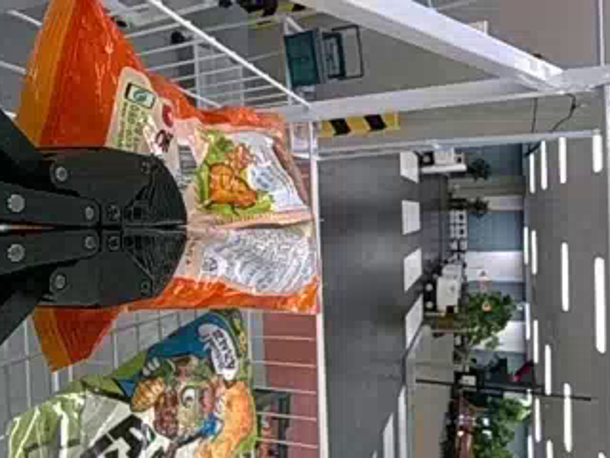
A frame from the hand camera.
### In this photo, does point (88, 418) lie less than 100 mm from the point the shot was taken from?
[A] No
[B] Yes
A

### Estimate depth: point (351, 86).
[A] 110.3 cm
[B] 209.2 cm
B

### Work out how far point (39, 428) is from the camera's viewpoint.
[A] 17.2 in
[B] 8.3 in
B

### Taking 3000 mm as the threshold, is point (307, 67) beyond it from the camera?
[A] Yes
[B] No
B

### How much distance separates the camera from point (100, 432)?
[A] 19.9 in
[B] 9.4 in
B

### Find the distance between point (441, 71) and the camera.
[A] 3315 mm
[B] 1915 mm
B

